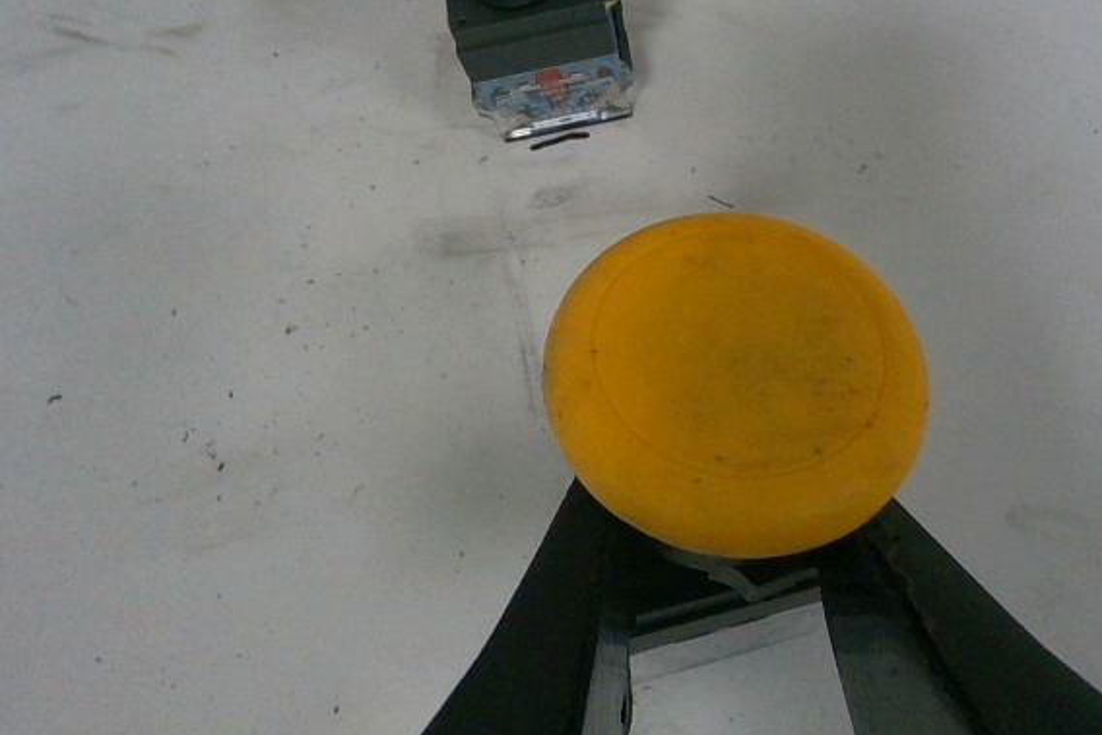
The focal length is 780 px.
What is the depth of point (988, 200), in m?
0.17
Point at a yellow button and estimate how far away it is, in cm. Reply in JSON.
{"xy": [734, 373], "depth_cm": 7.2}
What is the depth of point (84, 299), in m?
0.19
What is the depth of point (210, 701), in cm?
15.2
